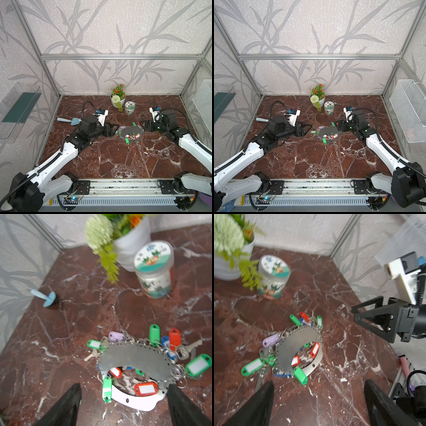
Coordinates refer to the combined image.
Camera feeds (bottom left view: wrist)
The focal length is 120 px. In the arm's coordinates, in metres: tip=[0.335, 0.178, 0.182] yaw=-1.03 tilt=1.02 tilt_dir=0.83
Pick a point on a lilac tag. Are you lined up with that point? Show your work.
Lilac tag: at (116, 336)
Where the gripper would land if lowered vertically: (158, 388)
Offset right in the image ≈ -0.091 m
Offset up in the image ≈ 0.112 m
Image right, in the arm's axes = (cos(yaw), sin(yaw)) = (cos(-1.03), sin(-1.03)) = (0.515, -0.857)
Image up, in the arm's axes = (-sin(yaw), cos(yaw)) = (0.857, 0.515)
Move = offset right × image right + offset up × image up = -0.091 × (0.515, -0.857) + 0.112 × (0.857, 0.515) = (0.049, 0.136) m
New position = tip + move = (0.335, 0.178) + (0.049, 0.136) = (0.384, 0.314) m
Length of the move = √(0.049² + 0.136²) = 0.145 m
Lined up (within 0.02 m)? 0.145 ≥ 0.02, so no
